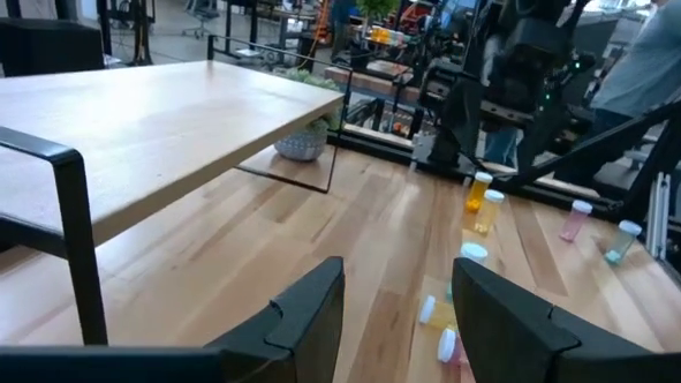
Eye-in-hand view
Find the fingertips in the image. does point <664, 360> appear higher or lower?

lower

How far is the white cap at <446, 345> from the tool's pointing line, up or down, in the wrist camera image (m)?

0.162 m down

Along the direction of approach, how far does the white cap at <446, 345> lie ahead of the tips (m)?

0.164 m

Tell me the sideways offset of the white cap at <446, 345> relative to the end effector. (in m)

0.054 m to the right

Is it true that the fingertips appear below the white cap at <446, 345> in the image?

no

